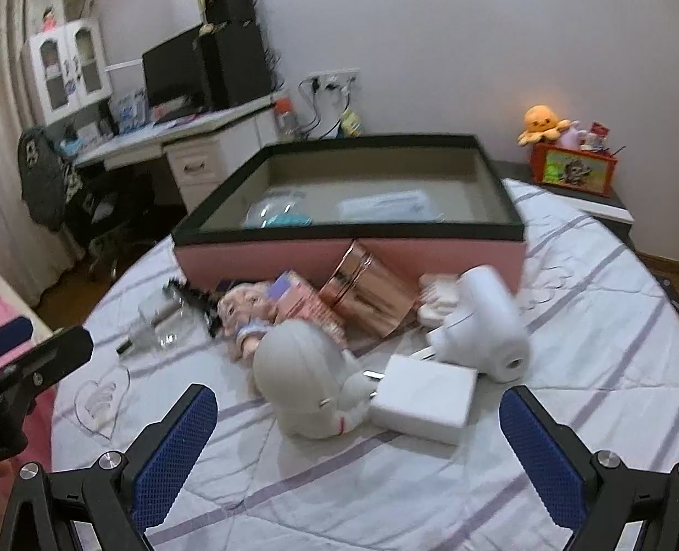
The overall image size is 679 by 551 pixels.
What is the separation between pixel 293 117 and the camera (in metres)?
1.429

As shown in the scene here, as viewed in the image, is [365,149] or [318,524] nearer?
[318,524]

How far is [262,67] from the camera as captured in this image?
129.0cm

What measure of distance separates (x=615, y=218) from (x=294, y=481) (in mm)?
1232

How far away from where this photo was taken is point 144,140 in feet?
4.010

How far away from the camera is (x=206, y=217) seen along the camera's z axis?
315 millimetres

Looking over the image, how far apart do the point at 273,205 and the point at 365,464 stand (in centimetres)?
25.6

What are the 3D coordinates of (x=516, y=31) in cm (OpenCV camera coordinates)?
(65.7, -95.7, 91.6)

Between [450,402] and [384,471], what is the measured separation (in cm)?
4.8

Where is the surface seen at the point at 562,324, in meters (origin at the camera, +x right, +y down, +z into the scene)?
(0.157, 0.033, 0.200)

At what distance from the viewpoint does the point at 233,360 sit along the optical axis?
220 mm

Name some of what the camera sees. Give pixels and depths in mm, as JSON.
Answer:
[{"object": "bed", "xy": [417, 521], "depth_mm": 123}, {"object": "white charger block", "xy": [426, 397], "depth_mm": 159}, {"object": "white round toy", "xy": [301, 372], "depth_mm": 139}, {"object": "doll", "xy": [241, 309], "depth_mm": 212}, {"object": "pink box", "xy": [289, 256], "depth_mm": 251}, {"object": "shiny copper box", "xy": [367, 289], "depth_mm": 207}]

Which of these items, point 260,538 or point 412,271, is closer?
point 260,538

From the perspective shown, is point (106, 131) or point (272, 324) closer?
point (272, 324)

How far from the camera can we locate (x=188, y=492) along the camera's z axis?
14.4cm

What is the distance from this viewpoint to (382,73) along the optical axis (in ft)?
4.088

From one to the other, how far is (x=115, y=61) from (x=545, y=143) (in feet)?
8.475

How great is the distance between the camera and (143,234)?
1912 millimetres
